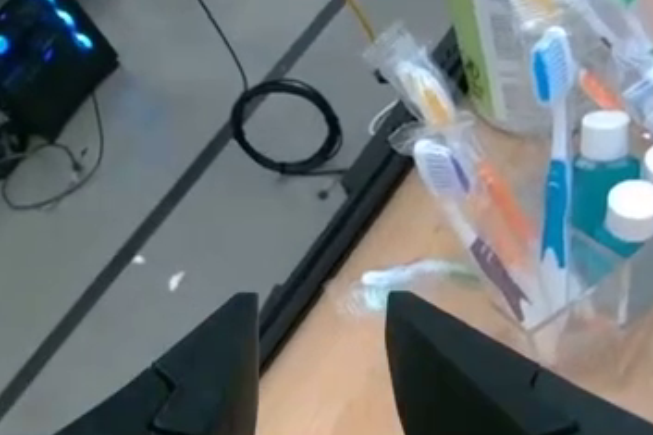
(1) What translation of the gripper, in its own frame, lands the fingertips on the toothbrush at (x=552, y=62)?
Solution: 4.2 in to the right; 1.1 in up; 6.0 in forward
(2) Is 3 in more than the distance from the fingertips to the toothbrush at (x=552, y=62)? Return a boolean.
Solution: false
